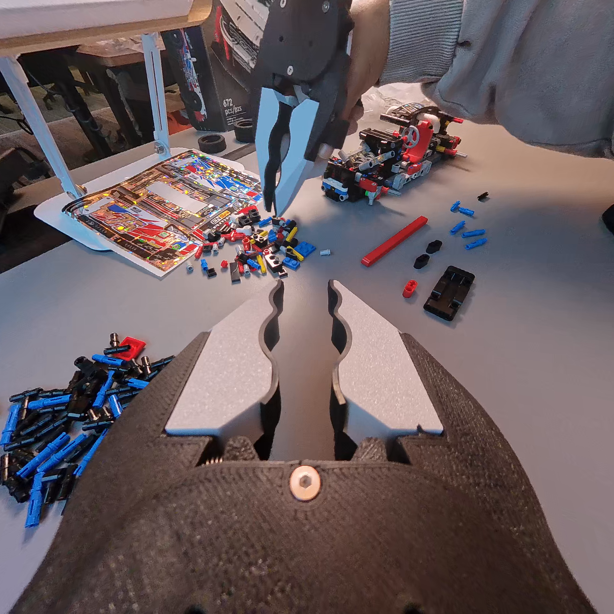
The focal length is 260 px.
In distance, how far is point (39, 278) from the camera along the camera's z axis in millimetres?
243

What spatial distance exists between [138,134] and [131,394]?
7.629 ft

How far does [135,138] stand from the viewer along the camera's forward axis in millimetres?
1647

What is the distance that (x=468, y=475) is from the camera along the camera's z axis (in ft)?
0.181

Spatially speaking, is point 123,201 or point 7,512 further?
point 123,201

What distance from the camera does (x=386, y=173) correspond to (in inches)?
13.28

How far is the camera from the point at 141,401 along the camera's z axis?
2.75 inches

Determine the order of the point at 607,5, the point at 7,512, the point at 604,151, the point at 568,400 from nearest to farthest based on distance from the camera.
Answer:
the point at 7,512 < the point at 568,400 < the point at 607,5 < the point at 604,151

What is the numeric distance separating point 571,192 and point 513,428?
1.106 feet

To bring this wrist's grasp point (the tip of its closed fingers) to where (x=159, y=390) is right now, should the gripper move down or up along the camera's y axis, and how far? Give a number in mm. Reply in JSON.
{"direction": "down", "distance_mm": 38}

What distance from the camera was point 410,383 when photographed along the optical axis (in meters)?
0.076

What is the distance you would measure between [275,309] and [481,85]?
0.298 m

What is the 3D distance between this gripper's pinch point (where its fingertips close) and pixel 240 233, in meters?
0.150

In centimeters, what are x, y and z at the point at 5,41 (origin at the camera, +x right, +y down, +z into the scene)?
(-20.1, -17.8, 17.2)

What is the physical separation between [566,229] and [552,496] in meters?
0.271

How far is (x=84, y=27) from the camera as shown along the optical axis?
203 millimetres

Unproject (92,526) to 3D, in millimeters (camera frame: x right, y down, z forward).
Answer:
(-39, 40, 47)

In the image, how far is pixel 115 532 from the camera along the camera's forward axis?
0.144 ft

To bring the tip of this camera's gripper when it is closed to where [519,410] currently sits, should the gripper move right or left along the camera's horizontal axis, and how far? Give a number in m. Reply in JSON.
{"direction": "right", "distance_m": 0.133}

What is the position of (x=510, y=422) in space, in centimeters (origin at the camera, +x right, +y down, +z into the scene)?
(12.4, 7.1, 15.7)

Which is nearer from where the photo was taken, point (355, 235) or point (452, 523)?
point (452, 523)

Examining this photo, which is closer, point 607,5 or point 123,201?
point 607,5

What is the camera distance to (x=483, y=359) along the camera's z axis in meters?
0.184

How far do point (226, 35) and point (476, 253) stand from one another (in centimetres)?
47.8

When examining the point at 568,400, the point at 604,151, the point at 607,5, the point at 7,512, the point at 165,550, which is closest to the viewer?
the point at 165,550

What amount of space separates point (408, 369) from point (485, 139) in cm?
52.2

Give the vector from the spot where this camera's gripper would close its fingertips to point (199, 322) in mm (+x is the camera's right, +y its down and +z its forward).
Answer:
(-87, 27, 56)
